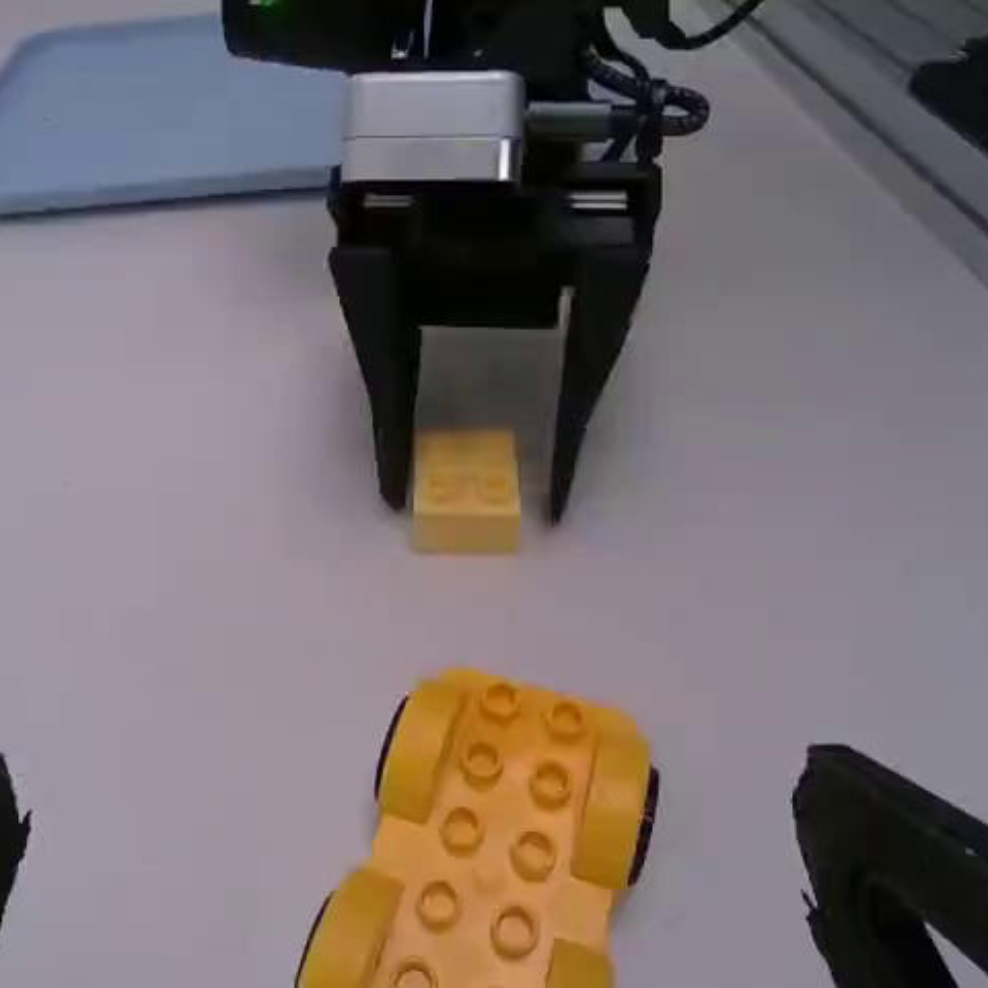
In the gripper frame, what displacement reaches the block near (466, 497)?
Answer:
Right: 1.8 cm; down: 3.5 cm; forward: 15.3 cm.
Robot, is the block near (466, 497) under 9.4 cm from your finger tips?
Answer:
Nope.
